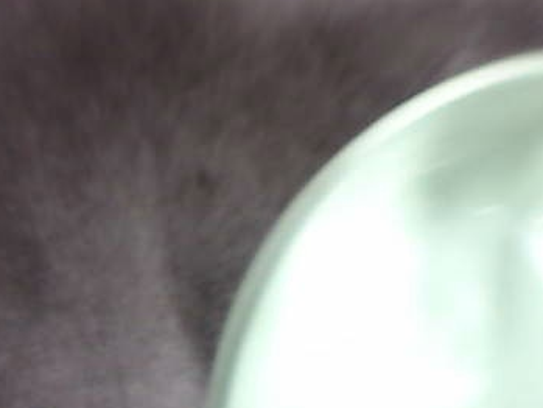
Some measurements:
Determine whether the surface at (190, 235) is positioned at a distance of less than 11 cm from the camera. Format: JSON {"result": false}
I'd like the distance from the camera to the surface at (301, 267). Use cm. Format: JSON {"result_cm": 16}
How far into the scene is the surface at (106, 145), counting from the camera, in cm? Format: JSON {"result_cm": 16}
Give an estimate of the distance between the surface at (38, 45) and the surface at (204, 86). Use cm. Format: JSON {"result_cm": 3}
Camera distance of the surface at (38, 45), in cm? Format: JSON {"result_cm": 15}
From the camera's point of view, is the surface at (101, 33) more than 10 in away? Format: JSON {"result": false}
